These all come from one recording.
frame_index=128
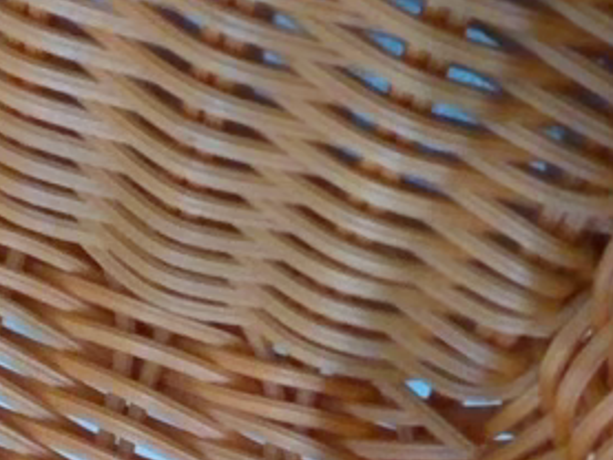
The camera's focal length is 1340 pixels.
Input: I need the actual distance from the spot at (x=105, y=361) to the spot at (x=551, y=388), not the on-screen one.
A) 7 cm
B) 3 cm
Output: A) 7 cm
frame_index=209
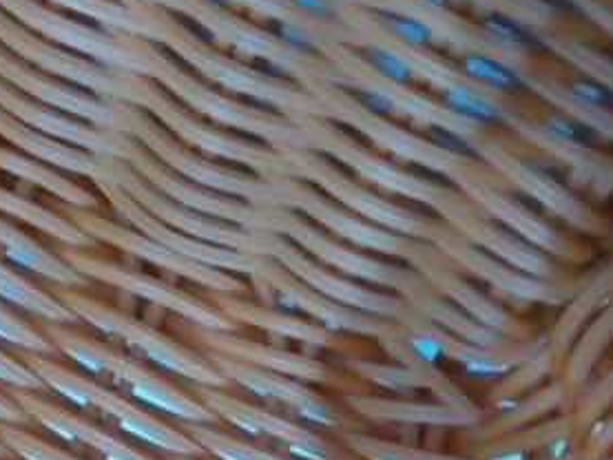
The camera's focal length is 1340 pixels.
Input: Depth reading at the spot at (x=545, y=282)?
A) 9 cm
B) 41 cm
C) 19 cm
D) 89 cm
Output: C) 19 cm
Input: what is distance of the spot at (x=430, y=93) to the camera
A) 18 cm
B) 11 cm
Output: A) 18 cm
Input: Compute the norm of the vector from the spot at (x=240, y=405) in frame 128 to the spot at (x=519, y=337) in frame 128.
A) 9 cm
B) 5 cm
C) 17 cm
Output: B) 5 cm
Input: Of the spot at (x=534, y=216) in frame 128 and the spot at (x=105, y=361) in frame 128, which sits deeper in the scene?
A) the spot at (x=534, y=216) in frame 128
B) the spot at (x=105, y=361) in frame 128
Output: B) the spot at (x=105, y=361) in frame 128
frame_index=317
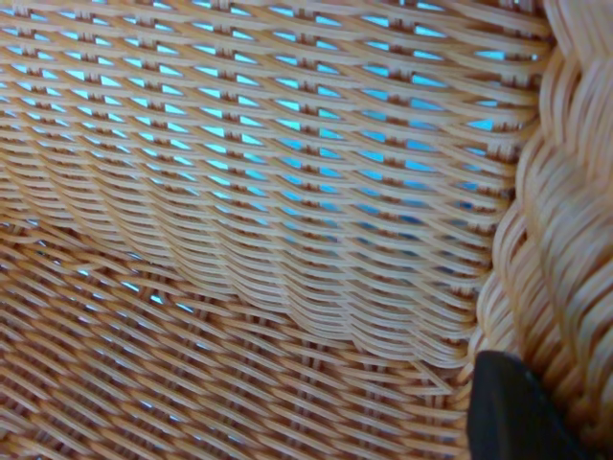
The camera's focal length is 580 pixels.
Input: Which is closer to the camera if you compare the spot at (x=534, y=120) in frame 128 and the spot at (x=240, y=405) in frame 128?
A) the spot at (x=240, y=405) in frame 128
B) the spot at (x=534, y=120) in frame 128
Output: B) the spot at (x=534, y=120) in frame 128
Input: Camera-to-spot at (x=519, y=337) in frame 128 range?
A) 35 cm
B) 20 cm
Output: B) 20 cm
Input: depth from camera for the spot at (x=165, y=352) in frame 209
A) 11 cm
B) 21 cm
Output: B) 21 cm
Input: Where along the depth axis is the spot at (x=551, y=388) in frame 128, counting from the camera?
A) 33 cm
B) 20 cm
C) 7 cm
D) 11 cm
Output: B) 20 cm
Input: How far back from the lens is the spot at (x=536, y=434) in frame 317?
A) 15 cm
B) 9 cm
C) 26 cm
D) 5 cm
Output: B) 9 cm
